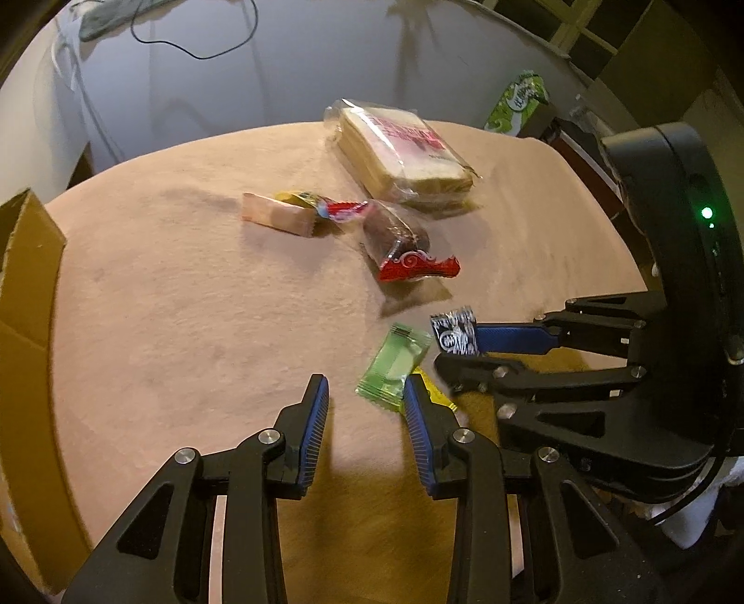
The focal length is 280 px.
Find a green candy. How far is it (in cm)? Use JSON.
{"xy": [393, 367], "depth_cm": 15.1}
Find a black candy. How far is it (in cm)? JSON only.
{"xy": [454, 332], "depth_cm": 16.5}
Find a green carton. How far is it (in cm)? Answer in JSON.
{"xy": [516, 100], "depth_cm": 58.9}
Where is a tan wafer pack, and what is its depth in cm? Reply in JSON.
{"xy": [277, 216], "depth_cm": 16.3}
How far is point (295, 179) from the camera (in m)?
0.191
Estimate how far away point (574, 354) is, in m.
0.195
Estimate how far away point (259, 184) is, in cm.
18.2
